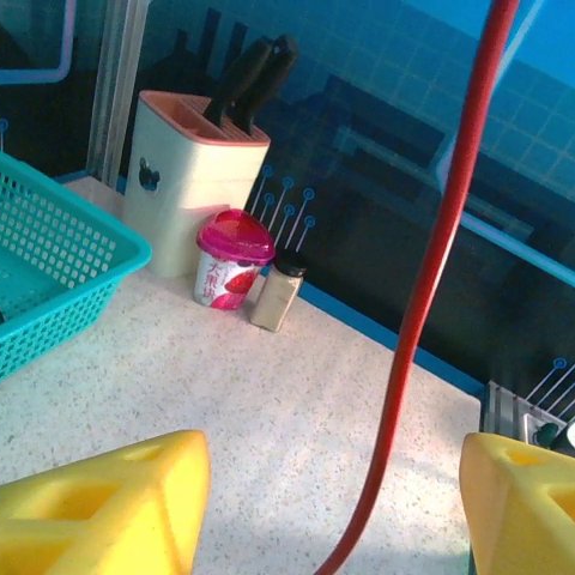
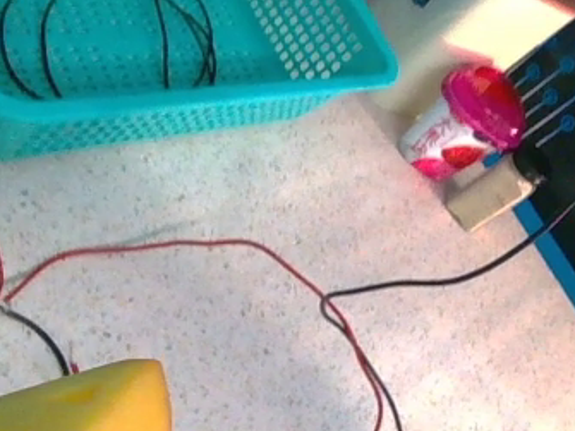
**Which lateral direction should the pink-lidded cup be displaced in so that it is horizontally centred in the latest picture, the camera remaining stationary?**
left

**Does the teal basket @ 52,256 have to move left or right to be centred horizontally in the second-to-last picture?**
right

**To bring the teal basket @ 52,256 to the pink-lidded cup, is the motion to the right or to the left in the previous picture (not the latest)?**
right

